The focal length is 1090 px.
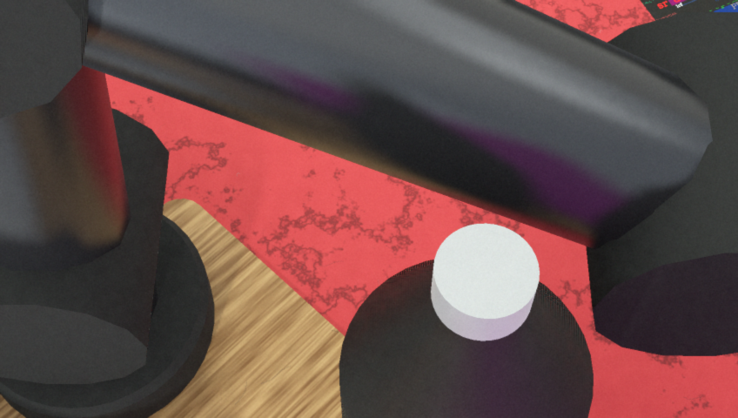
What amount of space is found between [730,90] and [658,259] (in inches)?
3.05

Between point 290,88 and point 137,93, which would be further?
point 137,93

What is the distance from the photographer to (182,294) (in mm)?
609

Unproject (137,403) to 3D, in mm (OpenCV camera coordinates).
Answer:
(-124, 104, 584)

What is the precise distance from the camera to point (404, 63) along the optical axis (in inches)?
14.22

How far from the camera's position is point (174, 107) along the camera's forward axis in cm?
71.5

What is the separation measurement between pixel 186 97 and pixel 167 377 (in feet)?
0.86

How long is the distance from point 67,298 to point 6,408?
0.16 m

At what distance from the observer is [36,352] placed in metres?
0.53

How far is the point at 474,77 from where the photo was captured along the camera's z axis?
0.37 meters

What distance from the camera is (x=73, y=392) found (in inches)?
22.89

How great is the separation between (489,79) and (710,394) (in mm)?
323

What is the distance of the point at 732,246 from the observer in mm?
394

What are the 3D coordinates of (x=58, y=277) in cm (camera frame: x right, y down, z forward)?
(-13.9, 3.1, 49.0)

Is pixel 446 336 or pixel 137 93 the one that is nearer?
pixel 446 336

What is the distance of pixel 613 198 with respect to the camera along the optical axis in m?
0.41

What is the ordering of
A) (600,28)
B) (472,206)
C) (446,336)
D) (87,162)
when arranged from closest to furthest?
(446,336), (87,162), (472,206), (600,28)

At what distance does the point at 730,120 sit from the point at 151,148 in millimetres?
283

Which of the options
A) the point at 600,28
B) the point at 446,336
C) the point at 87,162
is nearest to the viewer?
the point at 446,336

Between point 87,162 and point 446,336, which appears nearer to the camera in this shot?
point 446,336

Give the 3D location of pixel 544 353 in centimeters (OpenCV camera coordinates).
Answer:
(5.4, 4.5, 33.9)

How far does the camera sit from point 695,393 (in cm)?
61.8
